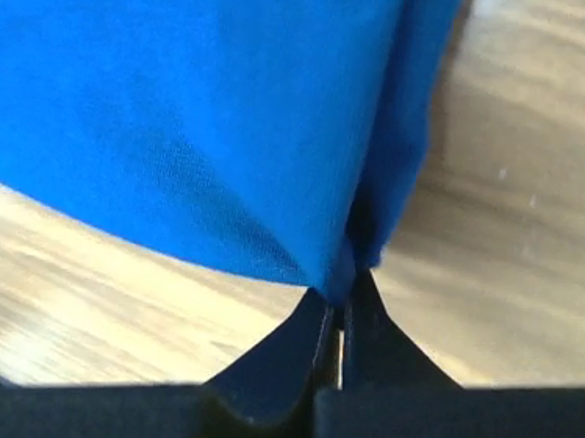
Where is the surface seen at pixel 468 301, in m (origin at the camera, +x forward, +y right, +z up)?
(0.153, 0.045, -0.021)

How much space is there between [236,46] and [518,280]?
82 mm

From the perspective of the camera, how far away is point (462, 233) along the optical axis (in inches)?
5.47

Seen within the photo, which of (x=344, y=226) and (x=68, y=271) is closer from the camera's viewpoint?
(x=344, y=226)

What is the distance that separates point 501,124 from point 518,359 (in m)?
0.073

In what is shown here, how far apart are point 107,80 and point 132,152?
0.018 metres

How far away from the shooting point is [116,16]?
0.453 ft

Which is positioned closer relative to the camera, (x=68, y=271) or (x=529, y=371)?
(x=529, y=371)

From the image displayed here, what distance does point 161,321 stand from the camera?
9.95 inches

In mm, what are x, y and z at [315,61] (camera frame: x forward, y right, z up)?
(116, 4, 30)

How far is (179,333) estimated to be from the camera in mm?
253

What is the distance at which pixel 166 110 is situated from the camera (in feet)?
0.474

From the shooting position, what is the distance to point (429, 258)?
0.492ft

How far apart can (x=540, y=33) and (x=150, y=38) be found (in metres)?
0.081

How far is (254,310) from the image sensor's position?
21.0 cm

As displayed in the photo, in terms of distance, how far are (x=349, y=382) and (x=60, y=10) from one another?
0.112 m

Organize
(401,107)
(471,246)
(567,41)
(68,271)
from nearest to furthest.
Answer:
(567,41) → (401,107) → (471,246) → (68,271)

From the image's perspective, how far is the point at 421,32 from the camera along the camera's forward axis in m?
0.107

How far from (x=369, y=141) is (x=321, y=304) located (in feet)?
0.111

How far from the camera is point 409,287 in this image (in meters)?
0.161

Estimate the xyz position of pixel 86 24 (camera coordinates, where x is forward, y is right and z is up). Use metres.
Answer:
(0.144, -0.046, 0.044)

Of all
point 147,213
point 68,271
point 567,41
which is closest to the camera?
point 567,41

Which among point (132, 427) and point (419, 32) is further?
point (419, 32)
